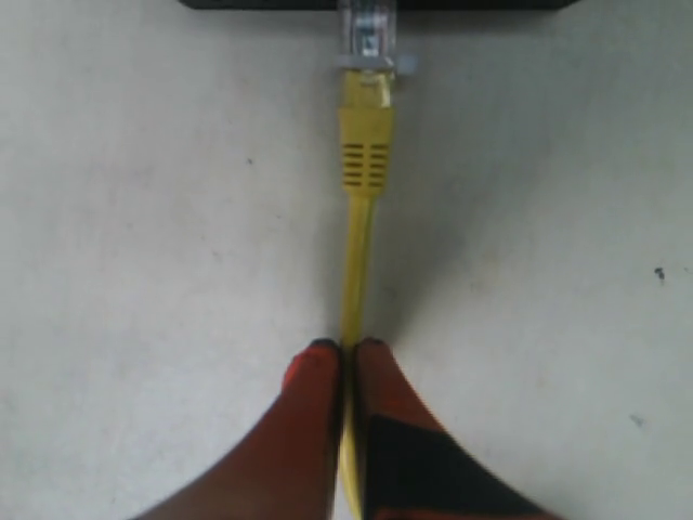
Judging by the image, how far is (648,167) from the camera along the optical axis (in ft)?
0.414

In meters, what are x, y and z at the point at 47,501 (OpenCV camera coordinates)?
(-0.079, 0.071, 0.143)

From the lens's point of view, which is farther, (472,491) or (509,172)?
(509,172)

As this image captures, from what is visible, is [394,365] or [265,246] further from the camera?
[265,246]

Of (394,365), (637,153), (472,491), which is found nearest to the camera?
(472,491)

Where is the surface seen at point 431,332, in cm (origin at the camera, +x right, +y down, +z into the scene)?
(2.2, 2.4, 13.4)

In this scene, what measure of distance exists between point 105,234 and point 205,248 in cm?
2.4

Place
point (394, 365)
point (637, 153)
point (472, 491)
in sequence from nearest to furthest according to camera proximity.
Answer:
1. point (472, 491)
2. point (394, 365)
3. point (637, 153)

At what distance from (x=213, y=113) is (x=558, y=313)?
0.316ft

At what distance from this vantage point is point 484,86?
0.402 ft

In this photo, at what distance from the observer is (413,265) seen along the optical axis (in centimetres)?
13.1

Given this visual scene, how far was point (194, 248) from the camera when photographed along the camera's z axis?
13.0cm

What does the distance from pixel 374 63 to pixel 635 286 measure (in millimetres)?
84

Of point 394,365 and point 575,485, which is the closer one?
point 394,365

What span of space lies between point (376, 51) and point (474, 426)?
9.6 centimetres

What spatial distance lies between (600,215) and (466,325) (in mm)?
41

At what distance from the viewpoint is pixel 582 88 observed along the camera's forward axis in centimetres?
12.3

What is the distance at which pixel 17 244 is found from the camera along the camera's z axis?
129mm

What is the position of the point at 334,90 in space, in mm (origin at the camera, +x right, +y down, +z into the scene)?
(-2, -33, 123)

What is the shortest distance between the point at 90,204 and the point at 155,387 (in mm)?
49

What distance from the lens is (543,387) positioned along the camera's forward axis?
13.7 cm

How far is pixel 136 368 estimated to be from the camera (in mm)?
136

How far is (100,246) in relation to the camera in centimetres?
13.0
